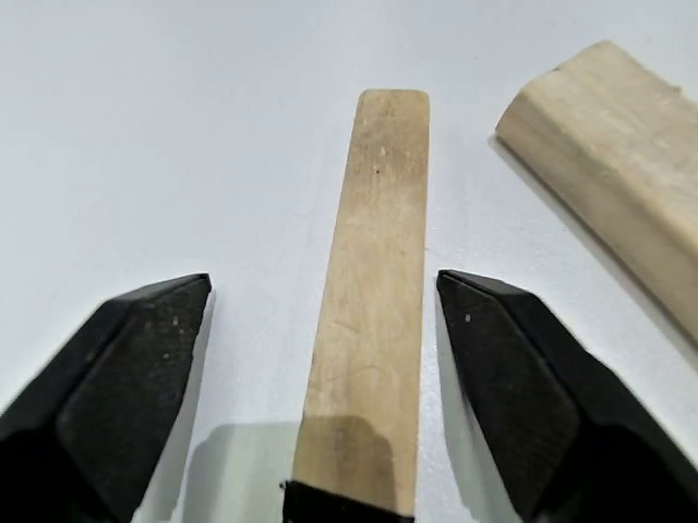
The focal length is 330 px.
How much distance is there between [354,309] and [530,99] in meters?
0.091

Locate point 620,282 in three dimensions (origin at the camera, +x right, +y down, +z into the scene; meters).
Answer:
(0.084, 0.003, 0.101)

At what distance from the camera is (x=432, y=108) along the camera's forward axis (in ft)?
0.429

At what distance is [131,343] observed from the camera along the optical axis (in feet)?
0.211

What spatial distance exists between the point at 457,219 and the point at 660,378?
7.1cm

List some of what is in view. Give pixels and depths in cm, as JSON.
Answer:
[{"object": "loose short crossbar", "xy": [372, 316], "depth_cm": 8.2}]

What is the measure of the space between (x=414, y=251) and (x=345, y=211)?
25mm

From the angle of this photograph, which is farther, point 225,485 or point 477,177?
point 477,177

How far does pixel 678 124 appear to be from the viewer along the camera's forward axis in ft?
0.325

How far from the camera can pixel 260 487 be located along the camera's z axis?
0.084m

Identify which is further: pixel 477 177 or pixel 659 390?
pixel 477 177

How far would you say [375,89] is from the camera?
124 millimetres

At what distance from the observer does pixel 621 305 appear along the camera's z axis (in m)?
0.098

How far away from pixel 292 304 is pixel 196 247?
39 mm

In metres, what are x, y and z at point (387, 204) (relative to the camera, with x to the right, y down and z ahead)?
(0.014, -0.022, 0.103)

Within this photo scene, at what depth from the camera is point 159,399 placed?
0.071m

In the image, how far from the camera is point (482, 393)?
0.239 ft
